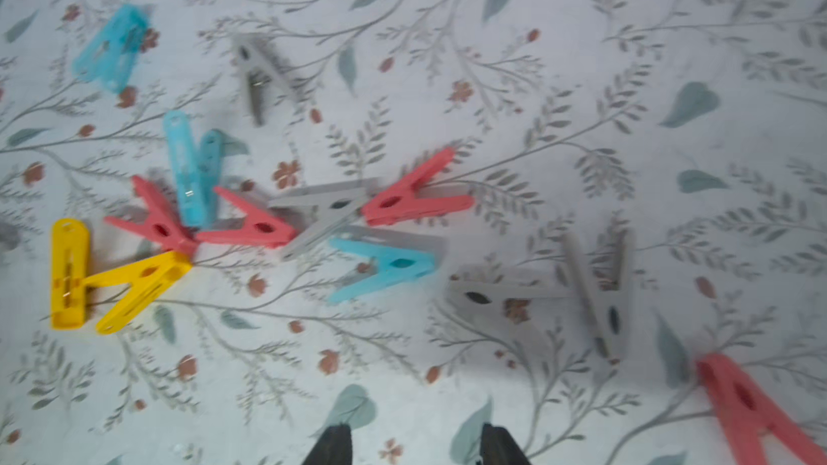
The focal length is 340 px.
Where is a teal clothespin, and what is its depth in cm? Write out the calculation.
Location: (107, 58)
Edge pixels: (98, 78), (126, 4)
Apparent span = sqrt((126 - 98)^2 + (78 - 4)^2) = 79 px
True span: about 4.8 cm
Distance from the camera = focal length * true span / apparent span = 340 * 4.8 / 79 = 20.7 cm
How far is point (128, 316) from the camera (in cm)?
18.5
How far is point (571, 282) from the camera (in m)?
0.165
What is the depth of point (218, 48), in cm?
21.8
